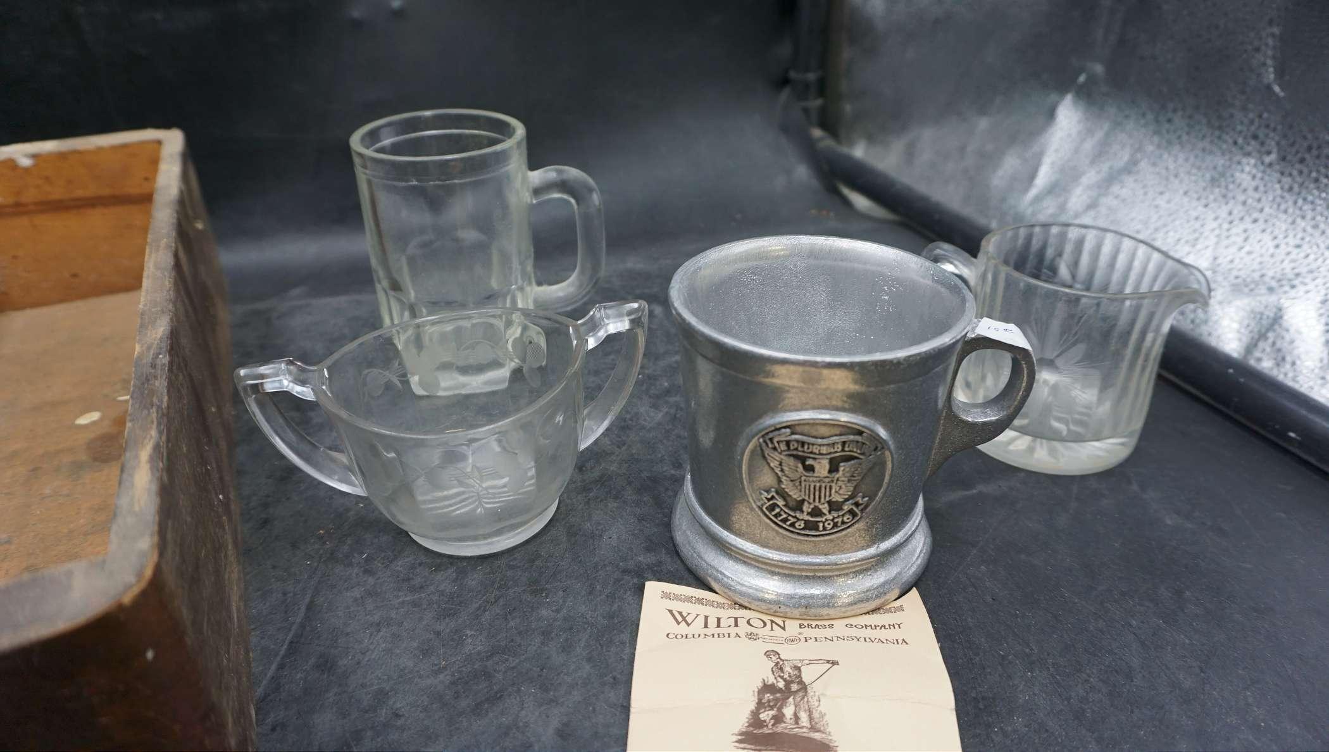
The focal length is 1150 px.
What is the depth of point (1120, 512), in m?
0.440
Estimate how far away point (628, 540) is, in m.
0.424
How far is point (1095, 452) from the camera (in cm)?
45.7
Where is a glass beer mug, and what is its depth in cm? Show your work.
Position in the image: (466, 216)
Edge pixels: (351, 152), (598, 276)
Span in the image = sqrt((598 - 351)^2 + (276 - 152)^2) = 276 px
Actual span: about 11.9 cm
Distance = focal length * actual span / span in the image = 1150 * 11.9 / 276 = 49.6 cm
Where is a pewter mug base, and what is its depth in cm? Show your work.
Position in the image: (799, 570)
Edge pixels: (680, 554), (916, 578)
Span in the image = sqrt((916 - 680)^2 + (578 - 554)^2) = 237 px
Actual span: about 7.8 cm
Distance = focal length * actual span / span in the image = 1150 * 7.8 / 237 = 37.8 cm
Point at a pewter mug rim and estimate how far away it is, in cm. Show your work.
Position in the image: (817, 360)
Edge pixels: (669, 288), (974, 313)
Span in the image = sqrt((974 - 669)^2 + (313 - 288)^2) = 306 px
Actual span: about 9.2 cm
Distance = focal length * actual span / span in the image = 1150 * 9.2 / 306 = 34.6 cm
